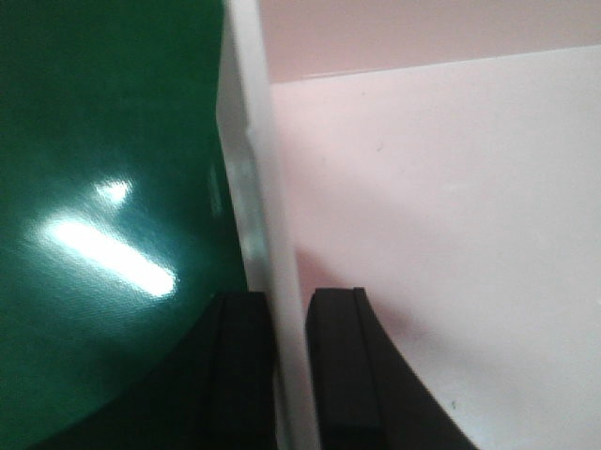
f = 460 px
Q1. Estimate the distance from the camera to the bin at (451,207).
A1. The bin at (451,207) sits 204 millimeters from the camera.

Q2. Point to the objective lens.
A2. I can't spot any objective lens.

